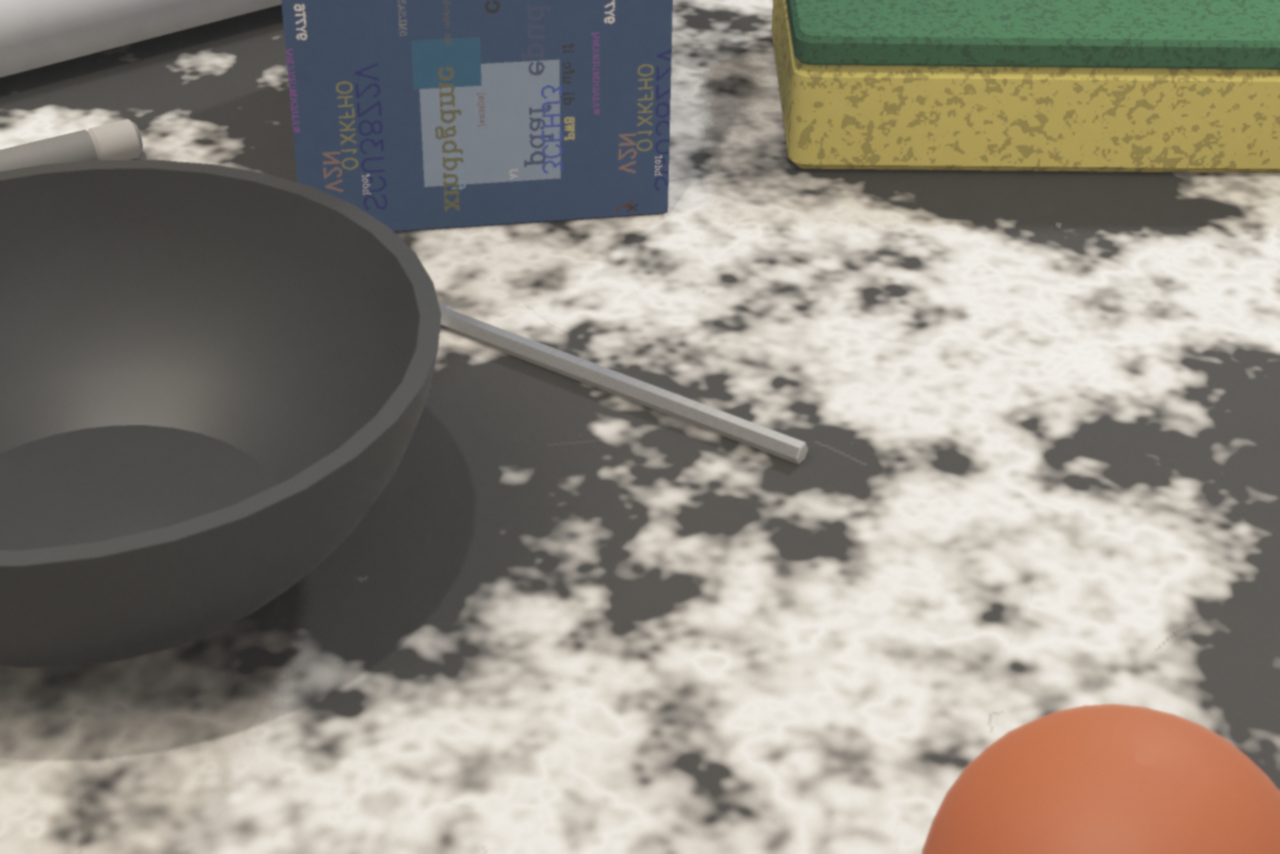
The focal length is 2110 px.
Q: How far into the scene is the hex key at column 624, row 386, counting from the camera?
A. 346 millimetres
B. 222 millimetres
A: A
Q: How far into the scene is the spot at column 543, row 349, counting from the camera?
A. 709 millimetres
B. 353 millimetres
A: B
Q: How far into the scene is the spot at column 610, row 9, counting from the camera?
A. 77 millimetres
B. 169 millimetres
C. 372 millimetres
A: C
